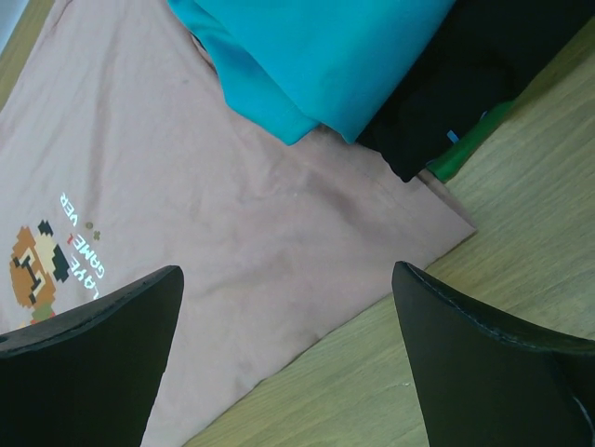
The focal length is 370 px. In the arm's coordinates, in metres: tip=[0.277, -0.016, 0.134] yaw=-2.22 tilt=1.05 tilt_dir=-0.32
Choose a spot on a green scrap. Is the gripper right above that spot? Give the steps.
Green scrap: pixel (469, 144)
Spot straight below the gripper: (369, 267)
Offset right in the image ≈ 0.064 m
Offset up in the image ≈ 0.069 m
Image right, in the arm's axes = (cos(yaw), sin(yaw)) = (cos(-2.22), sin(-2.22)) = (-0.605, -0.797)
Image up, in the arm's axes = (-sin(yaw), cos(yaw)) = (0.797, -0.605)
Move = offset right × image right + offset up × image up = 0.064 × (-0.605, -0.797) + 0.069 × (0.797, -0.605) = (0.016, -0.093) m
Goal = tip + move = (0.277, -0.016) + (0.016, -0.093) = (0.293, -0.109) m
Distance to move = √(0.016² + (-0.093)²) = 0.094 m
Lined up (within 0.02 m)? 0.094 ≥ 0.02, so no
